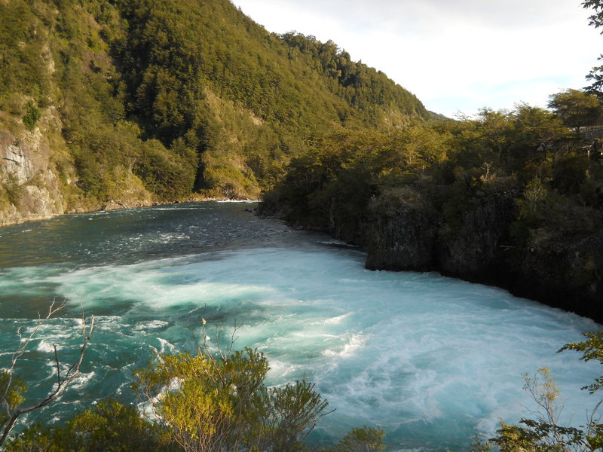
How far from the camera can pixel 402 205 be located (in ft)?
79.3

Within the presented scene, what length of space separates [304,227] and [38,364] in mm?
34652

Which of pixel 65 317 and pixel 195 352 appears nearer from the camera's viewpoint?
pixel 195 352

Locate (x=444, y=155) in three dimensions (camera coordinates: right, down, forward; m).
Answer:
(11.41, -5.63, 29.83)

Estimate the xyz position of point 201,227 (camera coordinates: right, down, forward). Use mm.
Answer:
(-12684, 239, 47406)

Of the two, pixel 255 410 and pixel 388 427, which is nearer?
pixel 255 410

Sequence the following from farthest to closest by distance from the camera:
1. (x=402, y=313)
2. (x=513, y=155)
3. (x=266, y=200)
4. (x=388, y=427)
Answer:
(x=266, y=200) → (x=513, y=155) → (x=402, y=313) → (x=388, y=427)

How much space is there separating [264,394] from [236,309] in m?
11.2

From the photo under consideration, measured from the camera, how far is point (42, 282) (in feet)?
75.3

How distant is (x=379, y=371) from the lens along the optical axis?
11984mm

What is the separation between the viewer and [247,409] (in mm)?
6574

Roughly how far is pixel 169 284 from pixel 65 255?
1532cm

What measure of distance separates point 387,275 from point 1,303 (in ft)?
69.0

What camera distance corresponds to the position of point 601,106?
65.4 feet

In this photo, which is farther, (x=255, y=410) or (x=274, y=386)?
(x=274, y=386)

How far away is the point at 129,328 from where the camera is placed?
15.6 meters

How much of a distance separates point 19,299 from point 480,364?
2196cm

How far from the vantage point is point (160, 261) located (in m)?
28.6

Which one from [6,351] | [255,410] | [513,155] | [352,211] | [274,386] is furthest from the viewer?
[352,211]

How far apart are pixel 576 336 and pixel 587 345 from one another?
354 inches

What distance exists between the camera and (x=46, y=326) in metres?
15.5

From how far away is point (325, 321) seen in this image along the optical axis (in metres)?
16.1

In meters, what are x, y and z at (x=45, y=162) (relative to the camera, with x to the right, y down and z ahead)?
(-46.11, -11.48, 67.25)
